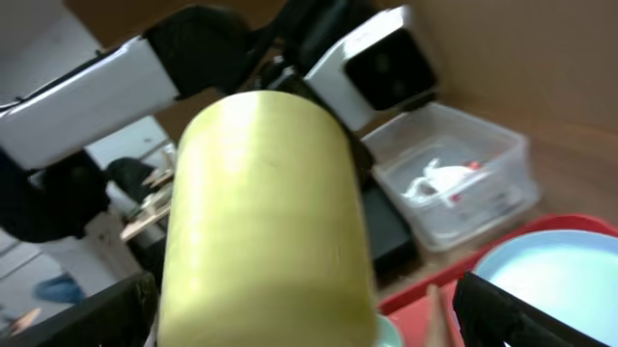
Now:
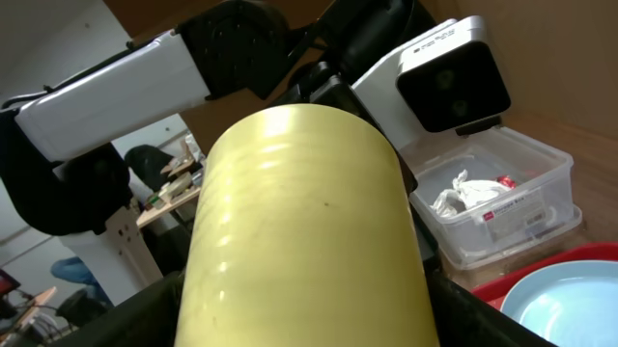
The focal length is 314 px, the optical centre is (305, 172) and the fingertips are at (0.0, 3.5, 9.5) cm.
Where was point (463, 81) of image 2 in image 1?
[397, 63]
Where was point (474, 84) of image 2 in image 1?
[404, 68]
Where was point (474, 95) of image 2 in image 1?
[407, 75]
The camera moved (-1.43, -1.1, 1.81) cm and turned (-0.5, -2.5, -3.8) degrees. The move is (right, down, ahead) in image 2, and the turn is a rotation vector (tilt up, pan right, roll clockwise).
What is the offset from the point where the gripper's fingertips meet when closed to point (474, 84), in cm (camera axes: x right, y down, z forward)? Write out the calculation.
Same point in image 1: (404, 68)
Lens distortion: small
Without the rotation = (404, 68) rotated by (0.5, 2.5, 3.8) degrees = (427, 71)
Parallax in x = 427 - 474 = -47 px
Pixels from centre = 427 - 305 = 122 px
Depth = (focal length · move right - pixels from centre · move ahead) / parallax = (314 · (-1.43) - 122 · 1.81) / (-47) = (-449.02 - 220.82) / (-47) = -669.84 / (-47) = 14.3 cm
Right of the camera = (x - centre x) · depth / focal length = (474 - 305) · 14.3 / 314 = 7.7 cm
Down from the camera = (y - centre y) · depth / focal length = (84 - 172) · 14.3 / 314 = -4.0 cm
From the fingertips = (right, down, depth) - fingertips = (7.7, -4.0, 14.3) - (0.0, 3.5, 9.5) = (7.7, -7.5, 4.8) cm
Between the fingers? no
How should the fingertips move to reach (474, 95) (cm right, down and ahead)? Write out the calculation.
Same point in image 1: (407, 75)
Lens distortion: small
Without the rotation = (407, 75) rotated by (0.5, 2.5, 3.8) degrees = (429, 78)
Parallax in x = 429 - 474 = -45 px
Pixels from centre = 429 - 305 = 124 px
Depth = (focal length · move right - pixels from centre · move ahead) / parallax = (314 · (-1.43) - 124 · 1.81) / (-45) = (-449.02 - 224.44) / (-45) = -673.46 / (-45) = 15.0 cm
Right of the camera = (x - centre x) · depth / focal length = (474 - 305) · 15.0 / 314 = 8.1 cm
Down from the camera = (y - centre y) · depth / focal length = (95 - 172) · 15.0 / 314 = -3.7 cm
From the fingertips = (right, down, depth) - fingertips = (8.1, -3.7, 15.0) - (0.0, 3.5, 9.5) = (8.1, -7.2, 5.5) cm
Between the fingers? no
